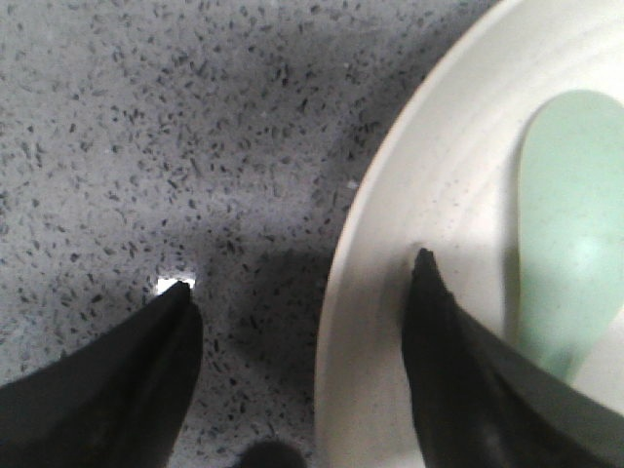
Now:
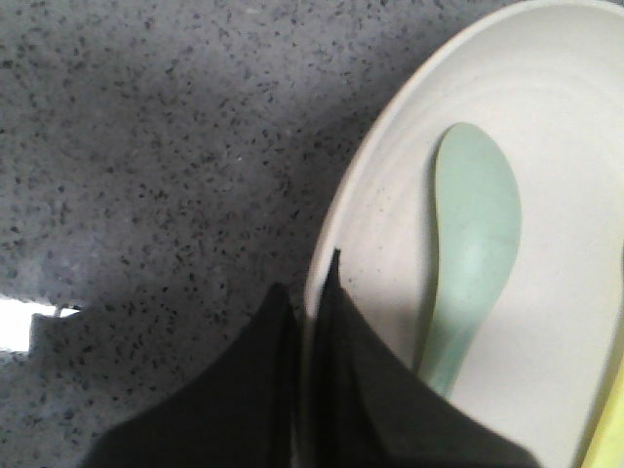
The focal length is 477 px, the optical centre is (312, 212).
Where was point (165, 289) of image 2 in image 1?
[162, 222]
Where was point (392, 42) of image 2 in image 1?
out of view
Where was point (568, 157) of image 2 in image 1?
out of view
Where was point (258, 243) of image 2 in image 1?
[260, 149]
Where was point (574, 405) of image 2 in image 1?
out of view
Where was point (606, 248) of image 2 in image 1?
out of view
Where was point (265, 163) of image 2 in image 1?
[250, 48]
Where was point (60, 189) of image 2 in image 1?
[29, 130]
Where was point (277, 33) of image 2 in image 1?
out of view
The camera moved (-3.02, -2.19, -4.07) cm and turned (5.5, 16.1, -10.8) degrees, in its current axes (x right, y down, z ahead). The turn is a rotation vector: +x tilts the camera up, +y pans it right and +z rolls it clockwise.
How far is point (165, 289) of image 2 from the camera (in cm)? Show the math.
Match in image 1: (162, 222)
Lens distortion: small
With the camera's turn undone = (162, 222) rotated by (-5.5, -16.1, 10.8) degrees = (-8, 226)
Parallax in x = -8 − 165 = -173 px
Pixels from centre = -8 − 312 = -320 px
Depth = (focal length × move right − pixels from centre × move ahead) / parallax = (477 × (-3.02) − (-320) × (-4.07)) / (-173) = (-1440.54 − 1302.4) / (-173) = -2742.94 / (-173) = 15.9 cm
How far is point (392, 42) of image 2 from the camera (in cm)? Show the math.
Match in image 1: out of view, so can't triangulate
Depth by eye ≈ 18.8 cm
